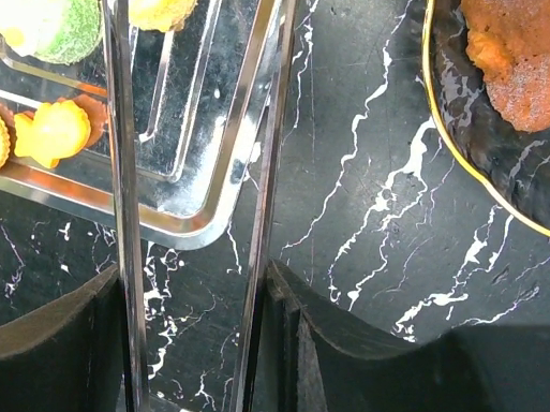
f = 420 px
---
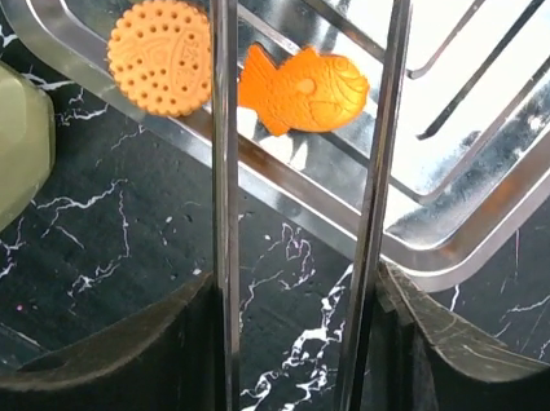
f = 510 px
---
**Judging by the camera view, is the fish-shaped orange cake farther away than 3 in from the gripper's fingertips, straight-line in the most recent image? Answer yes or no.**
yes

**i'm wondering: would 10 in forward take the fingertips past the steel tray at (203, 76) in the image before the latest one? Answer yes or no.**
yes

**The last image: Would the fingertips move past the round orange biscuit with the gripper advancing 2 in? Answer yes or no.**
no

